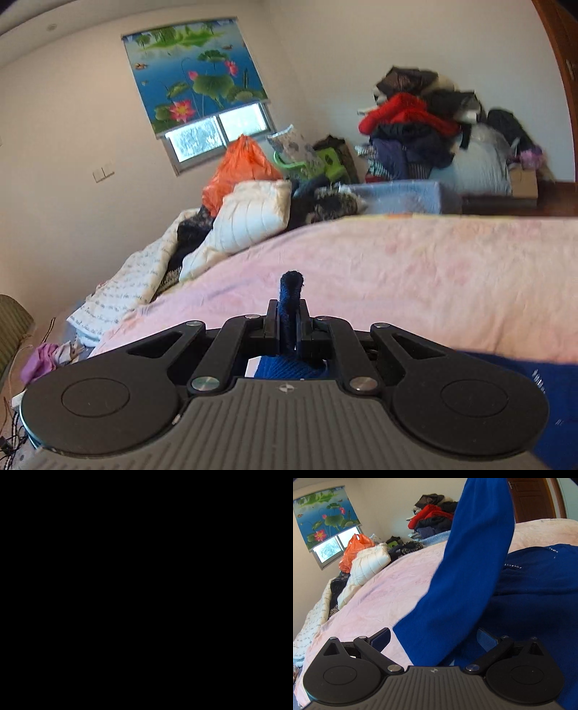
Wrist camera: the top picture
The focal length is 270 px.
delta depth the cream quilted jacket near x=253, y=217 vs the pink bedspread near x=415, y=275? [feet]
1.4

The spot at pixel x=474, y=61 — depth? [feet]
4.3

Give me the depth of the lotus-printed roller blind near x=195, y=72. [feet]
6.8

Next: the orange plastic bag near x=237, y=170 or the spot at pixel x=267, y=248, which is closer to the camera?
spot at pixel x=267, y=248

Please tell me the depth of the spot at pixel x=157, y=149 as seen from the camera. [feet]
6.6

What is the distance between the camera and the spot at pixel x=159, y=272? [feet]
3.3

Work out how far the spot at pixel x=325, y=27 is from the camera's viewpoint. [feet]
6.8

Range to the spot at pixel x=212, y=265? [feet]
3.1

